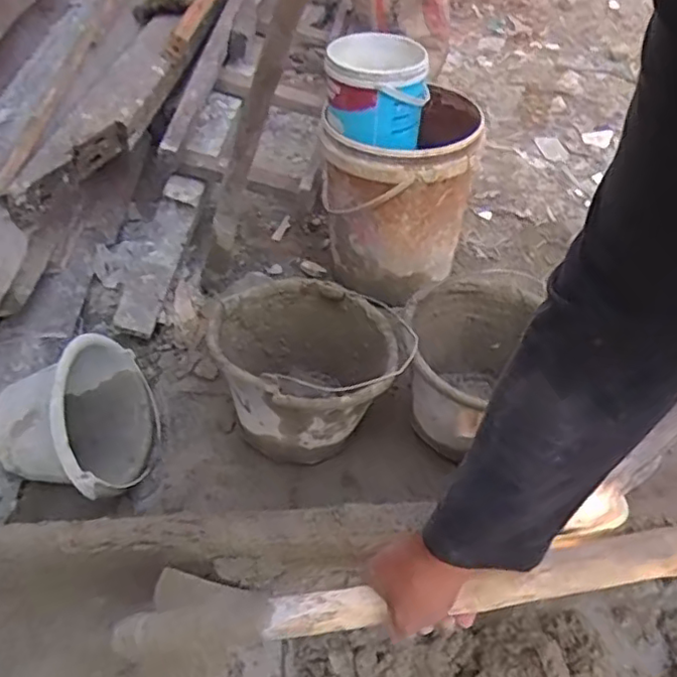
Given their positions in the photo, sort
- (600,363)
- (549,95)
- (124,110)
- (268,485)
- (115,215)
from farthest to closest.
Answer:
(549,95), (115,215), (124,110), (268,485), (600,363)

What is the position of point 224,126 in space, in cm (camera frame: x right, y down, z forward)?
(-29.2, -54.1, 162.4)

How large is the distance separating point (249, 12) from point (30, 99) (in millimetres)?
918

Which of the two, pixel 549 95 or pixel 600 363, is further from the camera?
pixel 549 95

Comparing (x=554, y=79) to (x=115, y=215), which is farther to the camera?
(x=554, y=79)

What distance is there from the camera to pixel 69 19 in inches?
64.96

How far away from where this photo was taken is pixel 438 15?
6.003 ft

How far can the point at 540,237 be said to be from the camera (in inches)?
60.44

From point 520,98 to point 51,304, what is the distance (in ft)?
5.08

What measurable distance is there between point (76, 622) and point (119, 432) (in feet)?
1.07

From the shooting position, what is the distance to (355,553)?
2.841ft

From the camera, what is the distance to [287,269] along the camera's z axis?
4.777 feet

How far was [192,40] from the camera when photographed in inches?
67.36

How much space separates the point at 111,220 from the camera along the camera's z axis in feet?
5.17

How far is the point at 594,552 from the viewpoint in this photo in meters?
0.51

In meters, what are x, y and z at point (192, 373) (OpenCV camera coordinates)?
(-0.277, 0.066, 1.214)

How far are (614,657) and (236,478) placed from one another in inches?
24.14

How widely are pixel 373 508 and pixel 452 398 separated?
200 millimetres

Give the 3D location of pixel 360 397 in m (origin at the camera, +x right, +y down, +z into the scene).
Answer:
(0.032, 0.086, 0.934)

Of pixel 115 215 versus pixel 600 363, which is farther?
pixel 115 215

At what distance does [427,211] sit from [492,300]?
0.21m

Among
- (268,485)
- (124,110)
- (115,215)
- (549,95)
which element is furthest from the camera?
(549,95)

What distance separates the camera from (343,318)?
3.604 ft
